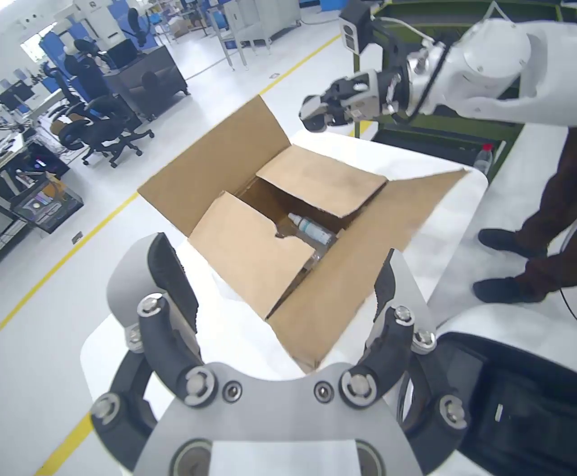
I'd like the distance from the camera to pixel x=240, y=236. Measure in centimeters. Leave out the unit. 37.4
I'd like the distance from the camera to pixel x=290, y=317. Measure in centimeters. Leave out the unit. 26.3
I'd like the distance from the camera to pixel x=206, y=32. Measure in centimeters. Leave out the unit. 488.0
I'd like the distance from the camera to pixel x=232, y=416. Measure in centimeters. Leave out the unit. 5.5
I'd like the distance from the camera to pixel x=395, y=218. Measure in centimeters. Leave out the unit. 26.2
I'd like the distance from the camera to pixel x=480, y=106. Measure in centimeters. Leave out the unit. 24.6
